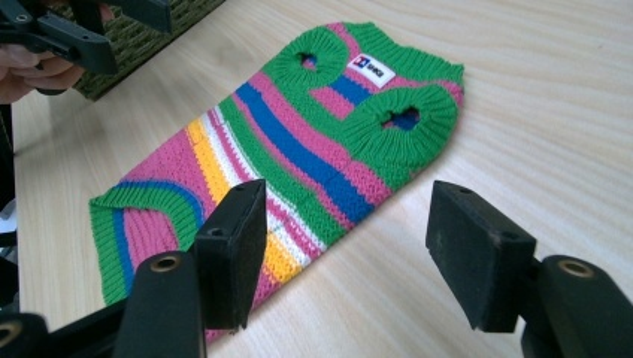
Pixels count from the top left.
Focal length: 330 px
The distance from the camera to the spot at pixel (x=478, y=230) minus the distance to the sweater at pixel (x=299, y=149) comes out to -0.132 m.
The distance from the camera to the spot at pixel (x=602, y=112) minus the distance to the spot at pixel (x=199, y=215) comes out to -0.047 m.
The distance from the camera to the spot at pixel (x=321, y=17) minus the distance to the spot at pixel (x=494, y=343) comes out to 0.164 m.
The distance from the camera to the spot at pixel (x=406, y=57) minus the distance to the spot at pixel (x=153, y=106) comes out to -0.100 m.
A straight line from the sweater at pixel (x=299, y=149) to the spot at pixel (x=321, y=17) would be 0.155 m long.
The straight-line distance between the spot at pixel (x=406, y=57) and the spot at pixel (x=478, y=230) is 0.172 m.
